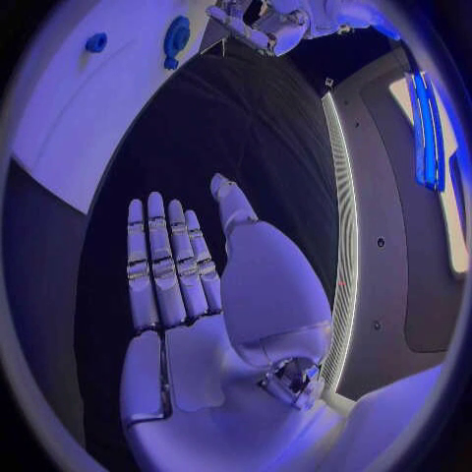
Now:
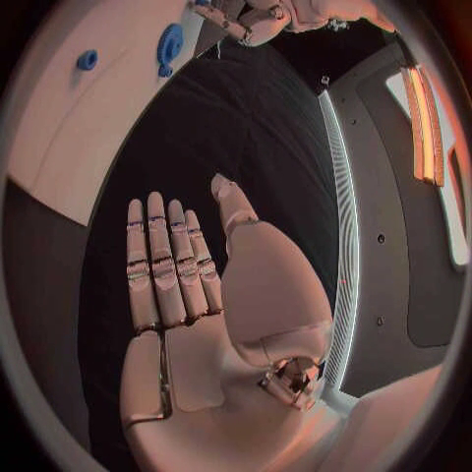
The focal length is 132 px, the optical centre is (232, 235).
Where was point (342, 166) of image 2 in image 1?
[343, 168]
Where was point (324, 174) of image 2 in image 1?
[326, 175]
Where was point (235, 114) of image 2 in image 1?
[238, 112]
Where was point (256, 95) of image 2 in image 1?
[259, 94]
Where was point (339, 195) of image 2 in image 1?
[340, 196]
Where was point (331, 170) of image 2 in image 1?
[332, 171]
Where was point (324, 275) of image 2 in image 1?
[323, 276]
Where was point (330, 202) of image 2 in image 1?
[331, 203]
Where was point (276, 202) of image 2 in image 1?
[277, 201]
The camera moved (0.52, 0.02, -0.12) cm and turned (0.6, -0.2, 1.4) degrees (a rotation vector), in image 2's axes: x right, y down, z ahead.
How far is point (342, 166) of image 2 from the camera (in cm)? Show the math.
Match in image 1: (343, 168)
Lens distortion: too large to triangulate
Estimated depth ≈ 137.7 cm
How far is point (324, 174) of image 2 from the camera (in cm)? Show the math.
Match in image 1: (326, 175)
Lens distortion: too large to triangulate
Estimated depth ≈ 126.5 cm
